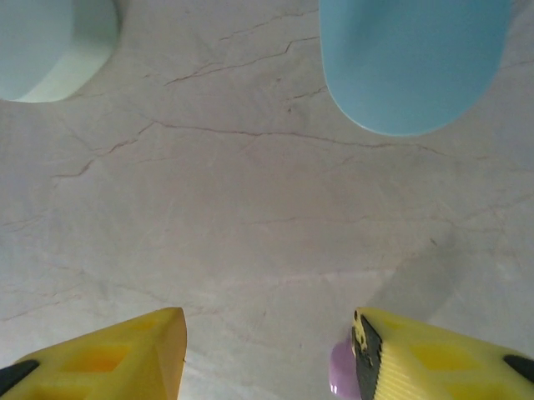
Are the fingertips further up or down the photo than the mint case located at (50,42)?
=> The fingertips are further down in the photo.
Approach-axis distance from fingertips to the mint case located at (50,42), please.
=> About 5.2 cm along the axis.
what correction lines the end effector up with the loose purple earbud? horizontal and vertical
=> 2.9 cm to the right and 4.1 cm down, then it's aligned.
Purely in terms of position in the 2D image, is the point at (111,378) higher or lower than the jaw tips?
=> The point at (111,378) is lower in the 2D image.
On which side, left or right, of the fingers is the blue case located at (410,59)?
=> Right, as far as I can tell.
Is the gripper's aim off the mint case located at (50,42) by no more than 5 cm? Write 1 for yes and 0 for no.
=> 0
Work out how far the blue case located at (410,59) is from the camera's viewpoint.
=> It's roughly 7.5 cm from the lens.
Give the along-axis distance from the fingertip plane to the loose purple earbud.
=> Around 1.5 cm forward.
